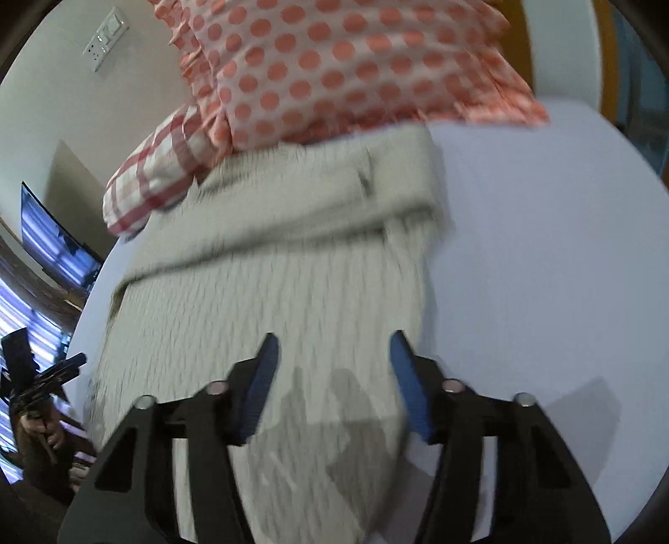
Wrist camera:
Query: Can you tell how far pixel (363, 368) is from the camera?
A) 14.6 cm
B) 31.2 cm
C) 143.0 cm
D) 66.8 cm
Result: A
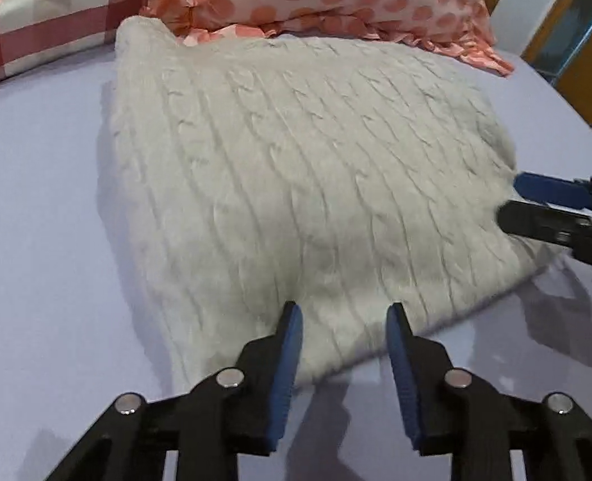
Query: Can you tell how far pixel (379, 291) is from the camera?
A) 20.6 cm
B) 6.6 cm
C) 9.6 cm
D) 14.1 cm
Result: D
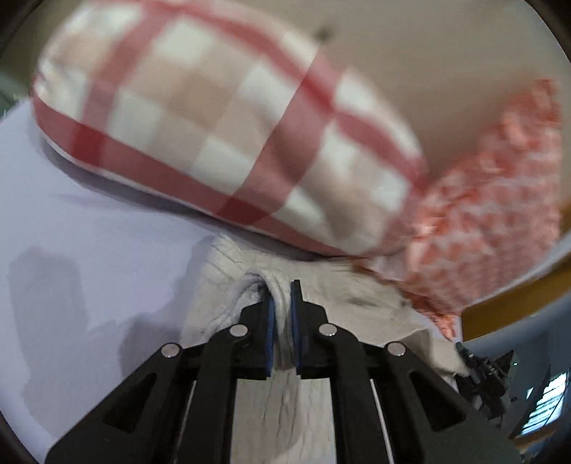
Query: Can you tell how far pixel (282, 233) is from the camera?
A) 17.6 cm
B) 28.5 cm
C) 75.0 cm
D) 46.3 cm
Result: A
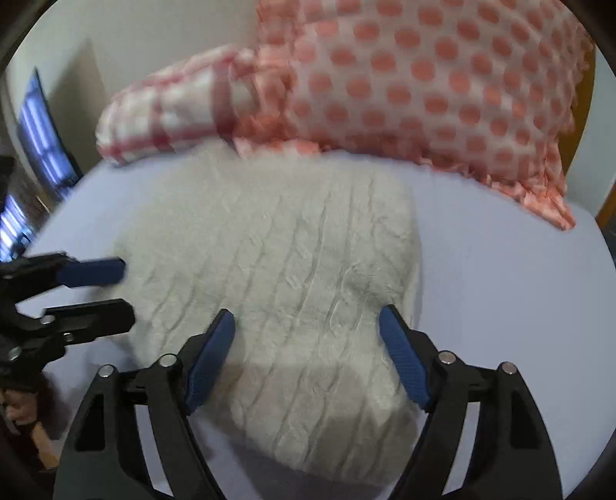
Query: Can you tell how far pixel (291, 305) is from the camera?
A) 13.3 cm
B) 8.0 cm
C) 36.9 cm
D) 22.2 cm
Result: A
